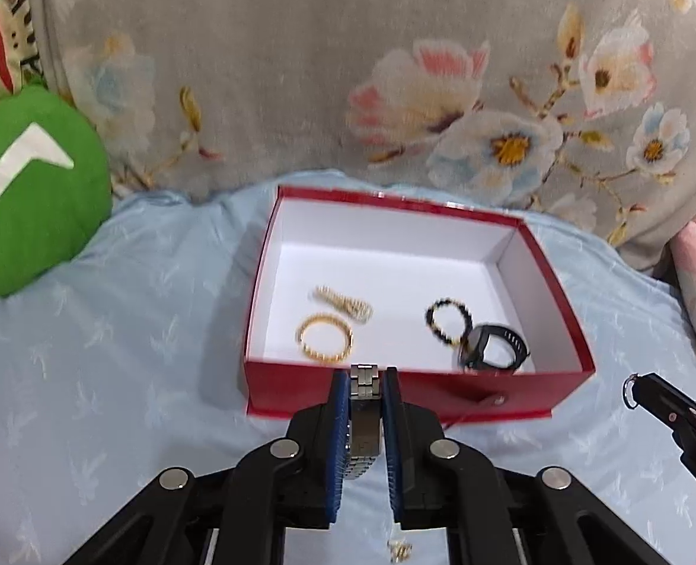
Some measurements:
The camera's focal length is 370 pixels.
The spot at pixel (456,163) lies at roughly 0.537 m from the camera.
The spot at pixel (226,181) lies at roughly 0.534 m from the camera.
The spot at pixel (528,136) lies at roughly 0.480 m from the camera.
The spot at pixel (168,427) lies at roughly 0.286 m from the camera.
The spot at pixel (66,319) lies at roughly 0.344 m from the camera.
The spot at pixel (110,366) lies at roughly 0.316 m from the camera.
